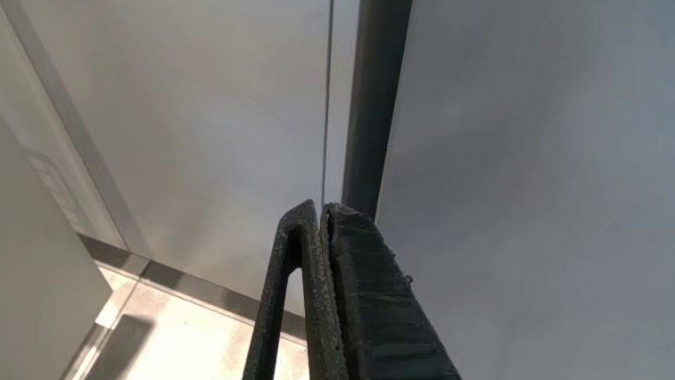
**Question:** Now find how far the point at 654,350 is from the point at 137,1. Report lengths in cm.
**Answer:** Around 44.9 cm

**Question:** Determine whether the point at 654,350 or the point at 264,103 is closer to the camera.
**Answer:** The point at 654,350

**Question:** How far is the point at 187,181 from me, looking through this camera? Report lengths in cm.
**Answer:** Around 61.9 cm

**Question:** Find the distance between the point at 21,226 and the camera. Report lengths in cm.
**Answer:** Around 60.2 cm

